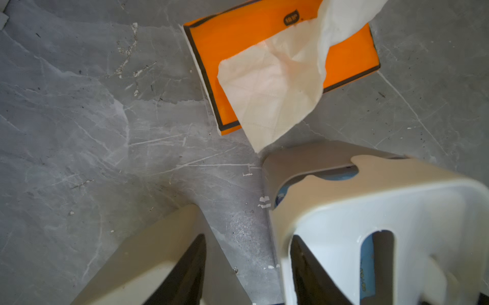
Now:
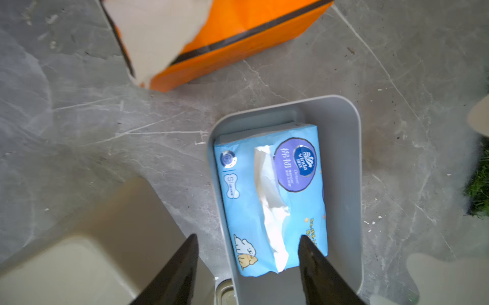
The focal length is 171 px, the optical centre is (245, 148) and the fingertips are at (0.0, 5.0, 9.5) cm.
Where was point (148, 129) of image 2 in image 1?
[204, 162]
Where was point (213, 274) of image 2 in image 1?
[251, 300]
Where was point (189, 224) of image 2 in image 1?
[232, 249]
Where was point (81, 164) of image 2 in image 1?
[146, 191]
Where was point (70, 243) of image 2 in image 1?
[163, 268]
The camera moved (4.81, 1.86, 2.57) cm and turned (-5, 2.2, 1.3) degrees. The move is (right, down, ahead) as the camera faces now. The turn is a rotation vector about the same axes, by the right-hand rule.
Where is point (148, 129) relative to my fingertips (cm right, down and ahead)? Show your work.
Match in image 1: (204, 162)
Lens distortion: small
Without the rotation = (204, 162) rotated by (5, -2.2, -1.3) degrees = (197, 148)
Shift in x = 197 - 148 = 49 px
Pixels from centre = 197 - 245 = -48 px
Depth = (focal length × move right - pixels from centre × move ahead) / shift = (171 × 4.81 - (-48) × 2.57) / 49 = (822.51 - (-123.36)) / 49 = 945.87 / 49 = 19.3 cm
Right of the camera ≈ -11.0 cm
Down from the camera ≈ -2.0 cm
From the fingertips = (right, down, depth) - fingertips = (-11.0, -2.0, 19.3) - (0.0, 5.0, 9.5) = (-11.0, -7.0, 9.8) cm
Between the fingers? no
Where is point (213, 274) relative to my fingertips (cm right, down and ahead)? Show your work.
Match in image 1: (251, 300)
Lens distortion: small
Without the rotation = (251, 300) rotated by (5, -2.2, -1.3) degrees = (247, 275)
Shift in x = 247 - 213 = 34 px
Pixels from centre = 247 - 245 = 2 px
Depth = (focal length × move right - pixels from centre × move ahead) / shift = (171 × 4.81 - 2 × 2.57) / 34 = (822.51 - 5.14) / 34 = 817.37 / 34 = 24.0 cm
Right of the camera ≈ -4.5 cm
Down from the camera ≈ 16.6 cm
From the fingertips = (right, down, depth) - fingertips = (-4.5, 16.6, 24.0) - (0.0, 5.0, 9.5) = (-4.5, 11.6, 14.5) cm
Between the fingers? no
